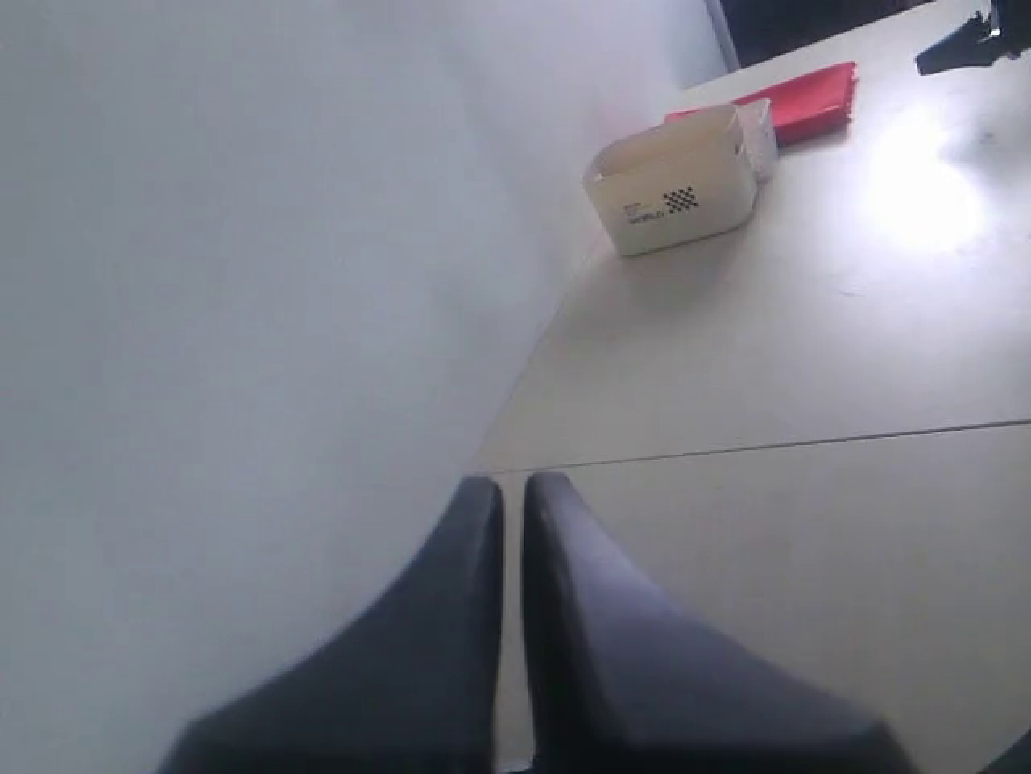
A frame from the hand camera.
**Not the length, the width: how wide is the white box at (669, 181)? Answer in centimetres. Tell me briefly.**
24 cm or so.

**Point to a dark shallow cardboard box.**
I don't see any dark shallow cardboard box in this image.

